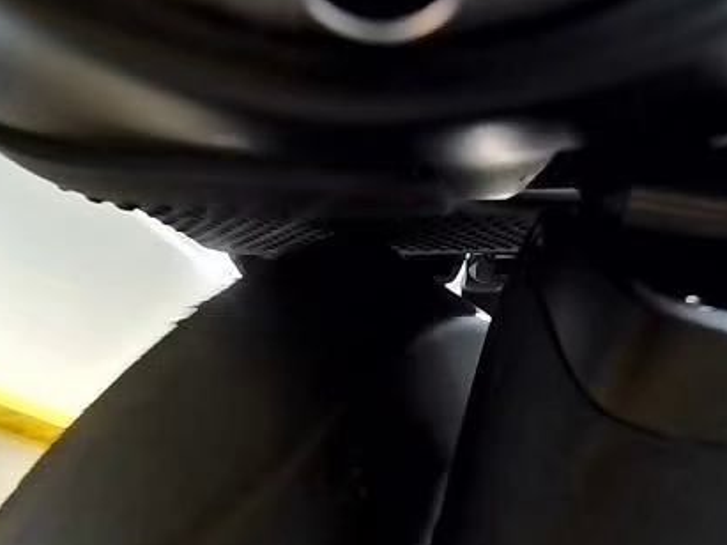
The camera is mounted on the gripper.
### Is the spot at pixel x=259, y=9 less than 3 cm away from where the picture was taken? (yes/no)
no

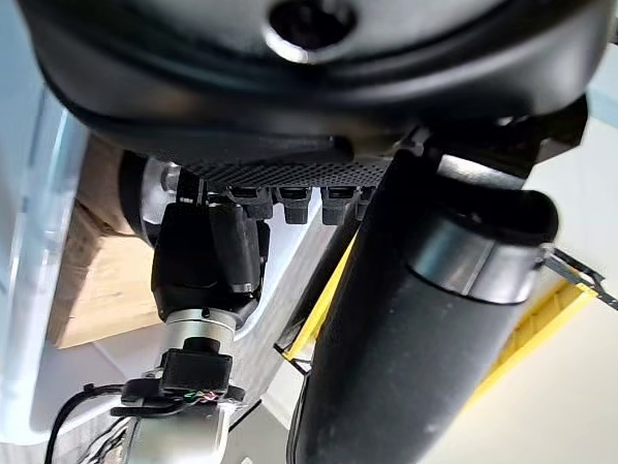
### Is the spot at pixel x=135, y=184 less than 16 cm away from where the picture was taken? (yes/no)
no

